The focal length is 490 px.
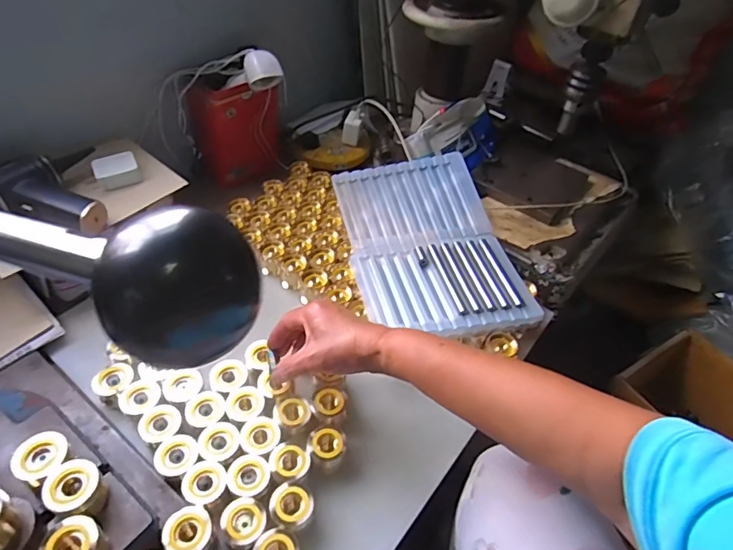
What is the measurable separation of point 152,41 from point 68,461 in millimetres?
597

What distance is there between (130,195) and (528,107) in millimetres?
893

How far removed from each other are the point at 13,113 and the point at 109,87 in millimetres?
134

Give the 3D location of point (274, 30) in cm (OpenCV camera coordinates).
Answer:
(-16.1, -42.5, 83.3)

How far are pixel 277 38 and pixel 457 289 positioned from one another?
554 millimetres

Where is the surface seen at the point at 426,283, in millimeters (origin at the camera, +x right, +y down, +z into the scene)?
(80, 11, 659)

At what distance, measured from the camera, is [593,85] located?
0.69 metres

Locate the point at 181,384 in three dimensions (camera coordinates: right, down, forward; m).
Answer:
(-0.208, 0.123, 0.540)

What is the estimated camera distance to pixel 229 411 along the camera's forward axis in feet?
1.72

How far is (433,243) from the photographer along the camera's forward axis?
711mm

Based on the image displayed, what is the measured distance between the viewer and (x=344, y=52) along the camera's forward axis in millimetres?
963

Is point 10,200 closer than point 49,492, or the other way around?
point 49,492

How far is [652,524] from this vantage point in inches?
12.31

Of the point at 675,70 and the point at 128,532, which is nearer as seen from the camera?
the point at 128,532

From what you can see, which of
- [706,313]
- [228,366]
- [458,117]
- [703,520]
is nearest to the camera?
[703,520]

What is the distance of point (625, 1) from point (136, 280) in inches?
27.09

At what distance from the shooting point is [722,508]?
262 millimetres

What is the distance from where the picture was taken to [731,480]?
0.28 m

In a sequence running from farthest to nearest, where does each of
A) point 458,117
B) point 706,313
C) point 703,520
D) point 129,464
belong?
point 706,313
point 458,117
point 129,464
point 703,520

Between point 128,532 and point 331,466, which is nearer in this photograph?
point 128,532

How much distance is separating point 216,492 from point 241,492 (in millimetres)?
24

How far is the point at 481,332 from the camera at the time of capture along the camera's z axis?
0.61 m

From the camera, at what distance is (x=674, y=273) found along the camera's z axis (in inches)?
41.33
